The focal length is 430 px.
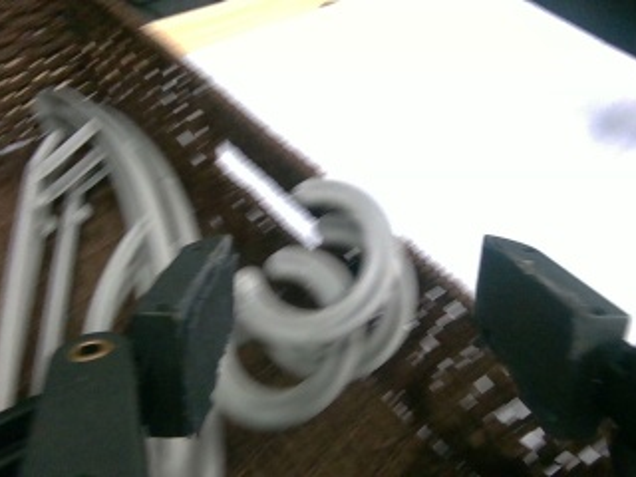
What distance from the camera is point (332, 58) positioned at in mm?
458

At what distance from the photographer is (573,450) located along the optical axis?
0.162 metres

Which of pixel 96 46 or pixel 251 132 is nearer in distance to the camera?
pixel 251 132

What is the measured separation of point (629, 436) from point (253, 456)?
197 millimetres

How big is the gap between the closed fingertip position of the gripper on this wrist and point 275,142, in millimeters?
102

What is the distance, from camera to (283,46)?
45.8 cm

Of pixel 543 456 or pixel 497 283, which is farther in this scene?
pixel 543 456

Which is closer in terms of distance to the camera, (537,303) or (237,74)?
(537,303)

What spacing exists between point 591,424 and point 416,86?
0.430 m

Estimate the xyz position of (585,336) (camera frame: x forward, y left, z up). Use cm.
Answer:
(6.9, -4.3, -1.6)

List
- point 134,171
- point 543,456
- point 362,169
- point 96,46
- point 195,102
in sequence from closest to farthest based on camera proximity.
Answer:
point 543,456 → point 195,102 → point 134,171 → point 96,46 → point 362,169

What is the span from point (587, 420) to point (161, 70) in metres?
0.245

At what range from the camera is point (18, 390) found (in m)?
0.226

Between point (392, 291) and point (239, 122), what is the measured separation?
0.111 m

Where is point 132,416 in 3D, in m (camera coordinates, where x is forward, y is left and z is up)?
(0.054, 0.023, -0.022)

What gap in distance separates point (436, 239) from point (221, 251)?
267 millimetres

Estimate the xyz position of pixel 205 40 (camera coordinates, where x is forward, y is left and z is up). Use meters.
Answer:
(0.468, 0.122, 0.216)

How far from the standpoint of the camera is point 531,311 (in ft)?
0.263

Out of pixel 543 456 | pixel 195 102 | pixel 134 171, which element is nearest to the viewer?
pixel 543 456

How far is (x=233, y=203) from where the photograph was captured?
10.12 inches

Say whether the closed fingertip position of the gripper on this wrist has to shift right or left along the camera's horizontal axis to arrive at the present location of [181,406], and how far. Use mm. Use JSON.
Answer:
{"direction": "left", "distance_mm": 32}

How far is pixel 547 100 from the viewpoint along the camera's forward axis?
1.575 feet

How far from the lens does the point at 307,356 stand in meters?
0.166

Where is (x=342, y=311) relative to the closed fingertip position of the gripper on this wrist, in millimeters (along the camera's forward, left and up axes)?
(40, 1, -18)

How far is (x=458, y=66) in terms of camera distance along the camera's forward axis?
490 millimetres

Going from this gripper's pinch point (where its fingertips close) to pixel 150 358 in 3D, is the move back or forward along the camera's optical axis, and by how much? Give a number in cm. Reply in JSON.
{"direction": "back", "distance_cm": 4.4}

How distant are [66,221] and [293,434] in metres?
0.193
